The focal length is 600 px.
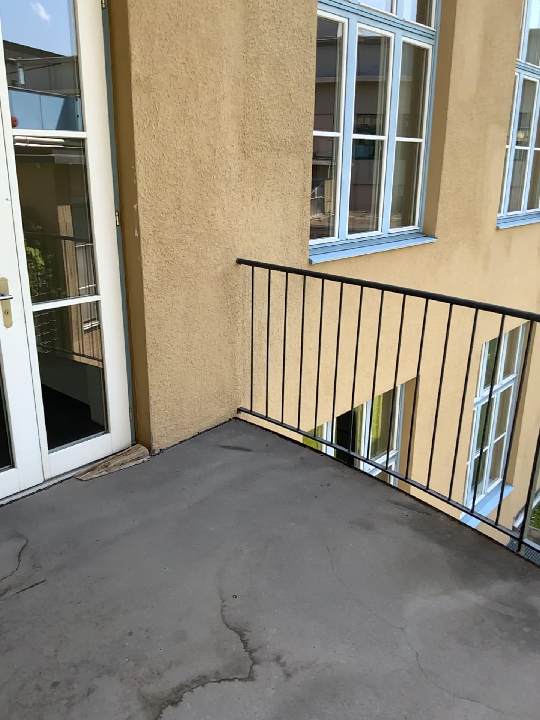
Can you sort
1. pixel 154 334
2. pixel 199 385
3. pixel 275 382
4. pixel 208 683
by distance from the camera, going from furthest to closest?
pixel 275 382, pixel 199 385, pixel 154 334, pixel 208 683

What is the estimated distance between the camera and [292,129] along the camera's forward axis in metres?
3.69

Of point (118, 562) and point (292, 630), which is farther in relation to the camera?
point (118, 562)

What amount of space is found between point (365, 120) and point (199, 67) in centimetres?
217

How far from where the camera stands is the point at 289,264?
391 cm

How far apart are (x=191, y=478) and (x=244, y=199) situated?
162cm

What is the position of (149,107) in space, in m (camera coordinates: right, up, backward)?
(-0.58, 1.18, -2.89)

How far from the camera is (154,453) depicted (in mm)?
3393

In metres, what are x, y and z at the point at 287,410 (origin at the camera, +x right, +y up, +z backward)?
(0.13, -0.42, -4.26)

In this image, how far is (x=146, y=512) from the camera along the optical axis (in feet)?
9.25

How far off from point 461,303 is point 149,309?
5.17 feet

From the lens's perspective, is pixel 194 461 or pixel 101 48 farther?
pixel 194 461

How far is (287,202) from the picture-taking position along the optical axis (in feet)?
12.5

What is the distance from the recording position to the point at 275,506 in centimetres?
288

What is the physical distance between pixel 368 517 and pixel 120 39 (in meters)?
2.52

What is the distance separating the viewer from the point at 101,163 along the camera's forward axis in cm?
292

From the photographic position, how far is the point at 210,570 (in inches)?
95.0

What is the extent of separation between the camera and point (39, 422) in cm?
296

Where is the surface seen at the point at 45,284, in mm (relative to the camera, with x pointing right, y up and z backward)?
(-1073, 326, -2873)

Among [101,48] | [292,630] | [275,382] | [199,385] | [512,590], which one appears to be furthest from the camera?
[275,382]

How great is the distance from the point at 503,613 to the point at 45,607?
5.54 feet

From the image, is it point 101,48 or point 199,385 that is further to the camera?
point 199,385

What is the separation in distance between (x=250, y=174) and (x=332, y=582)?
89.5 inches
